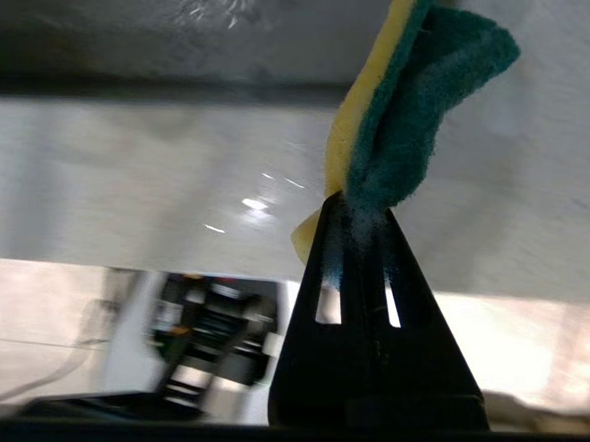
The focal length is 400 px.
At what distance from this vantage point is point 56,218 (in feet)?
0.836

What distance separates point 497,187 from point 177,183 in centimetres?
17.8

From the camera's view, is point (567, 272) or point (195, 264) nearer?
point (567, 272)

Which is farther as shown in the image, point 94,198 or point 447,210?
point 94,198

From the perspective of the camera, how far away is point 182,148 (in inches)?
8.99

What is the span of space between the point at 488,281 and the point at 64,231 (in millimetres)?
258

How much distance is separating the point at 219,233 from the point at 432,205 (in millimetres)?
123

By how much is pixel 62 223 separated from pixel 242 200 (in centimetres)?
11.9

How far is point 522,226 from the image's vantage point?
204 mm

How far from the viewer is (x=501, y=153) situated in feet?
0.637

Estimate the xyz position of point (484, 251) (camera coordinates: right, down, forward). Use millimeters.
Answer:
(105, 17, 211)

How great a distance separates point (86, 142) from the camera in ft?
0.779

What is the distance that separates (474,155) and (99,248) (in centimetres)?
22.9

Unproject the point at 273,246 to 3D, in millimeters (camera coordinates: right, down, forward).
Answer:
(-12, 15, 235)

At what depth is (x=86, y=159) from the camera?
0.788 feet

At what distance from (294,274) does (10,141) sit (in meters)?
0.186

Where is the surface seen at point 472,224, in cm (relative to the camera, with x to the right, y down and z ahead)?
(9.6, 0.2, 20.7)

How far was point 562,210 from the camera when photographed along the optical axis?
19.8 centimetres

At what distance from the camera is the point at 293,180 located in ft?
0.725

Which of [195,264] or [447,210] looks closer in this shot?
[447,210]

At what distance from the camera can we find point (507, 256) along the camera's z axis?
0.210 meters
